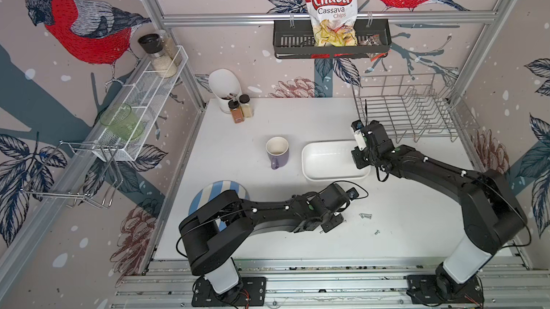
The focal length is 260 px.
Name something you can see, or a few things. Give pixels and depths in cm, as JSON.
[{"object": "blue striped plate", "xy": [210, 191], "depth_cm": 95.0}, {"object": "black lid spice jar", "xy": [152, 44], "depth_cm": 79.9}, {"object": "black wire basket", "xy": [291, 40], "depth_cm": 95.2}, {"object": "metal dish rack", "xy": [417, 107], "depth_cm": 112.9}, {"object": "metal wire hanger rack", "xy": [89, 173], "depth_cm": 68.1}, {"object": "white utensil holder", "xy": [226, 85], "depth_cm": 112.9}]
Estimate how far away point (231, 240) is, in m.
0.443
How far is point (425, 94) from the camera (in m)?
1.206
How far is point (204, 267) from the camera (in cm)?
44.4
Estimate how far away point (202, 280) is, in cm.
76.3
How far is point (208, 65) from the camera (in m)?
1.130
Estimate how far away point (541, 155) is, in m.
0.795
